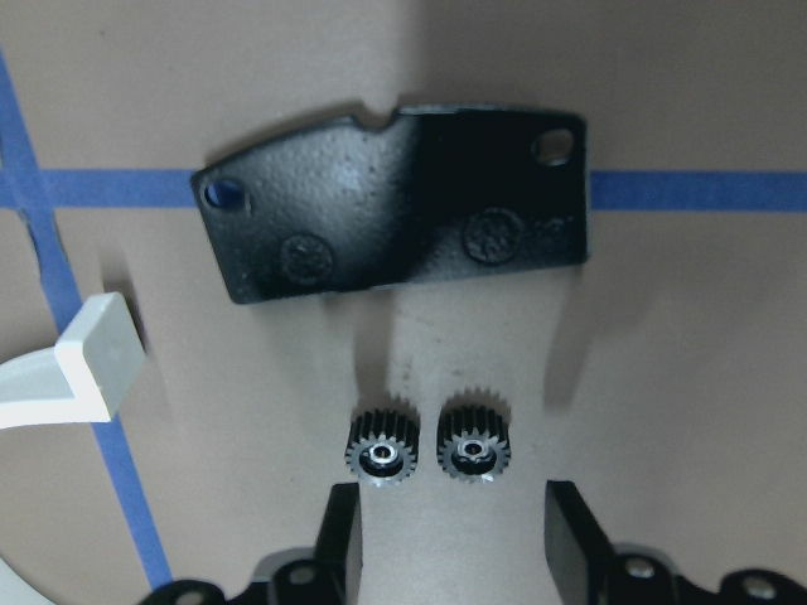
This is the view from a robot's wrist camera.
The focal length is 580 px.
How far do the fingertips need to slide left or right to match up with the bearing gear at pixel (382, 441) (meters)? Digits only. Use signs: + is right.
-0.019
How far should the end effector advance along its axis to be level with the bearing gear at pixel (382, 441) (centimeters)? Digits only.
1.0
